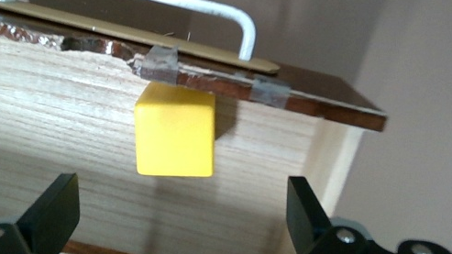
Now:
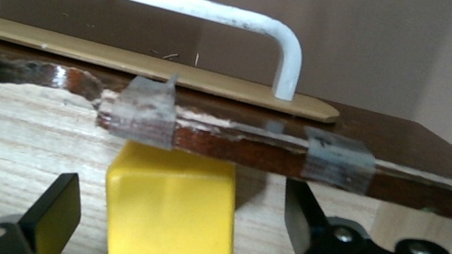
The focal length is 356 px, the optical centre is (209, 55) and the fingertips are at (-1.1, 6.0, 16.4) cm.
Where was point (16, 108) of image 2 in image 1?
[64, 71]
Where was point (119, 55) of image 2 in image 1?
[140, 33]
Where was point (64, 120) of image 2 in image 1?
[98, 79]
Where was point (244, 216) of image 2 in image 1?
[223, 143]
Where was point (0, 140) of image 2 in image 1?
[53, 94]
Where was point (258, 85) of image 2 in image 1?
[229, 52]
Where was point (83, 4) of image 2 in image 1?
out of view
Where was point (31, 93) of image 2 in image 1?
[84, 58]
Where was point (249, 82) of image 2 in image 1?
[223, 50]
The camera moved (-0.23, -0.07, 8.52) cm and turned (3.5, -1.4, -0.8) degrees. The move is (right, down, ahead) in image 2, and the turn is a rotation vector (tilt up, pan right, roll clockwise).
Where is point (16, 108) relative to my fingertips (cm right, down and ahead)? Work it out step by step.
In image 1: (64, 71)
Lens distortion: small
Corrected for the turn = (64, 71) rotated by (-3.5, 1.4, 0.8) degrees = (73, 91)
Parallax in x = 73 − 16 = 57 px
Pixels from centre = 73 − 209 = -136 px
Depth = (focal length × move right − pixels from centre × move ahead) / parallax = (356 × (-0.23) − (-136) × 8.52) / 57 = (-81.88 − (-1158.72)) / 57 = 1076.84 / 57 = 18.9 cm
Right of the camera = (x − centre x) × depth / focal length = (16 − 209) × 18.9 / 356 = -10.2 cm
Down from the camera = (y − centre y) × depth / focal length = (108 − 55) × 18.9 / 356 = 2.8 cm
Offset = (right, down, depth) − fingertips = (-10.2, 2.8, 18.9) − (-1.1, 6.0, 16.4) = (-9.1, -3.2, 2.5) cm
Would closing now pinch that exact spot? no
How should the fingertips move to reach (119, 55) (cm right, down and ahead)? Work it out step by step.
In image 1: (140, 33)
Lens distortion: small
Corrected for the turn = (140, 33) rotated by (-3.5, 1.4, 0.8) degrees = (149, 54)
Parallax in x = 149 − 119 = 30 px
Pixels from centre = 149 − 209 = -60 px
Depth = (focal length × move right − pixels from centre × move ahead) / parallax = (356 × (-0.23) − (-60) × 8.52) / 30 = (-81.88 − (-511.2)) / 30 = 429.32 / 30 = 14.3 cm
Right of the camera = (x − centre x) × depth / focal length = (119 − 209) × 14.3 / 356 = -3.6 cm
Down from the camera = (y − centre y) × depth / focal length = (55 − 55) × 14.3 / 356 = 0.0 cm
Offset = (right, down, depth) − fingertips = (-3.6, 0.0, 14.3) − (-1.1, 6.0, 16.4) = (-2.5, -6.0, -2.1) cm
Would closing now pinch that exact spot? no
